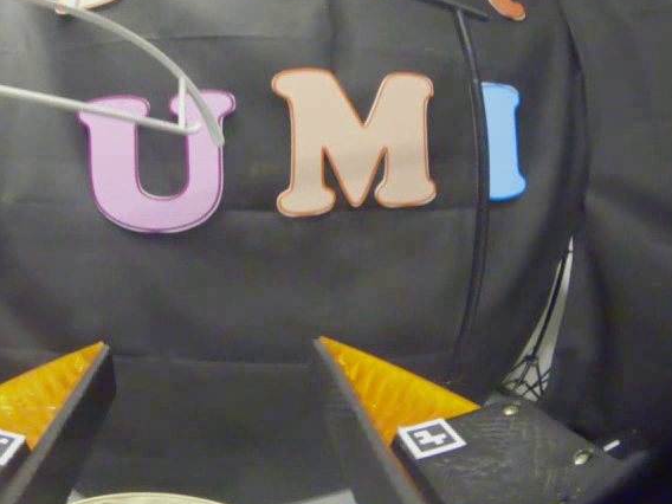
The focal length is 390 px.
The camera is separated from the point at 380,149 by 0.706 m.
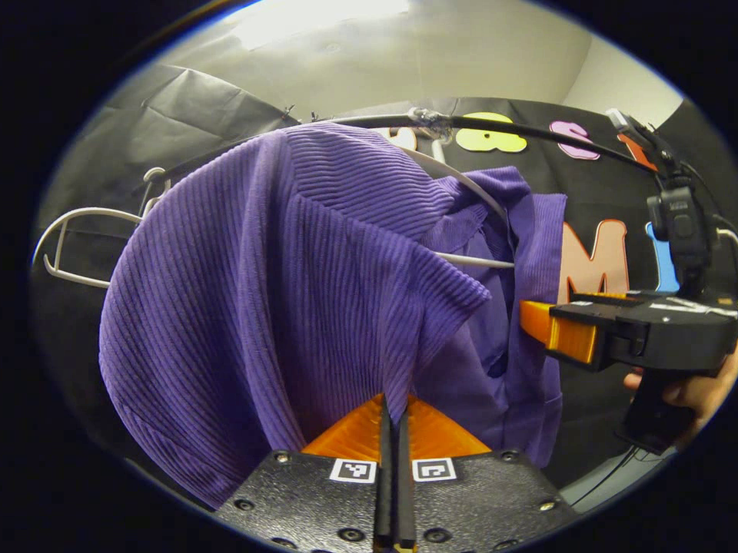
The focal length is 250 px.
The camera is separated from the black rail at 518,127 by 0.178 m.
